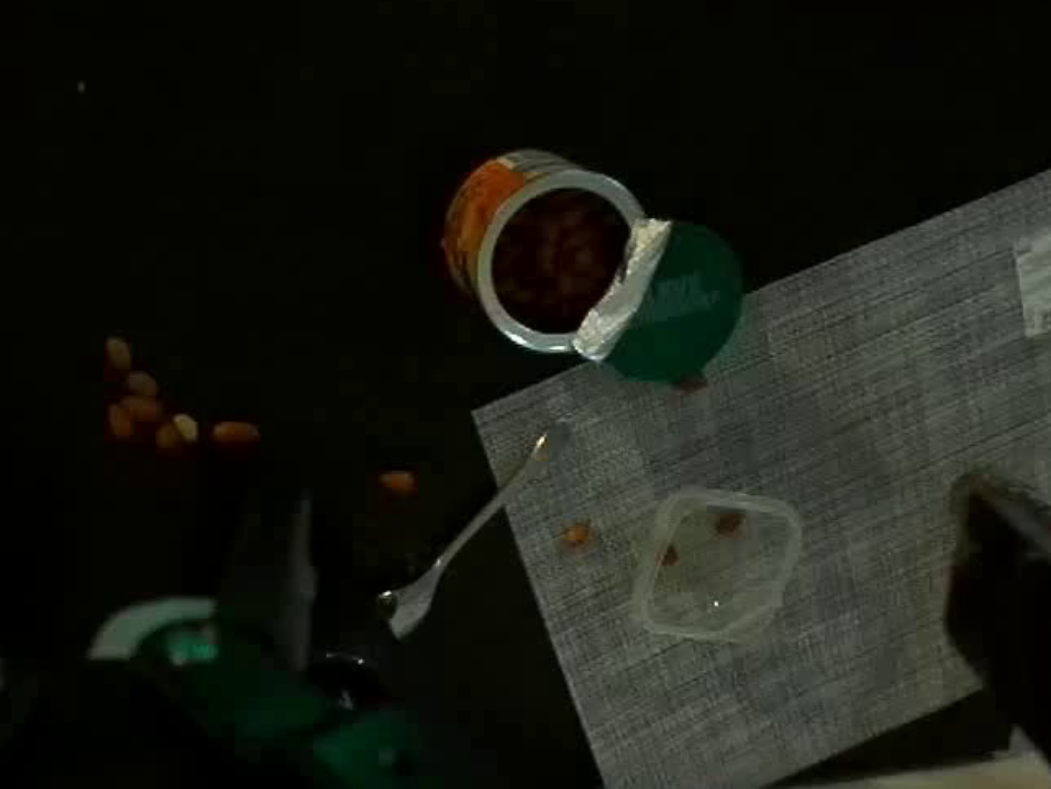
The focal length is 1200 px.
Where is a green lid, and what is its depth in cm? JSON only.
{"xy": [687, 319], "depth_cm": 62.9}
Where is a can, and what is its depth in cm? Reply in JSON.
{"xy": [518, 176], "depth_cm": 54.1}
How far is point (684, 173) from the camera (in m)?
0.61
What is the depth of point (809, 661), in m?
0.75
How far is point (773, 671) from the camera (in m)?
0.75
